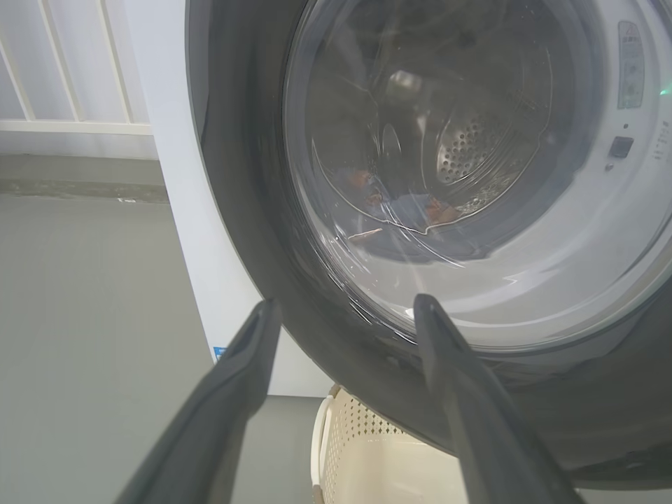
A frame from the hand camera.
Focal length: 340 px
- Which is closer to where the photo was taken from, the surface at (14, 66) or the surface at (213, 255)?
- When the surface at (14, 66) and the surface at (213, 255) are compared by distance to the camera, the closer is the surface at (213, 255).
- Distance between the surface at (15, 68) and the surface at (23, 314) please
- The real-world distance between the surface at (15, 68) and the surface at (23, 314) is approximately 73.4 centimetres.
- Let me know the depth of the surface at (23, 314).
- The camera's distance to the surface at (23, 314) comes out to 67.1 centimetres.
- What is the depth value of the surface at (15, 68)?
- The camera's distance to the surface at (15, 68) comes out to 95.2 centimetres.
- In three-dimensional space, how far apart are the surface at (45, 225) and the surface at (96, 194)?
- The surface at (45, 225) and the surface at (96, 194) are 17.6 centimetres apart.
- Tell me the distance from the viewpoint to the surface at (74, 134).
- The surface at (74, 134) lies at roughly 106.8 centimetres from the camera.
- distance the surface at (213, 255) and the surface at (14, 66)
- In the real scene, the surface at (213, 255) and the surface at (14, 66) are separated by 98.9 centimetres, point to point.
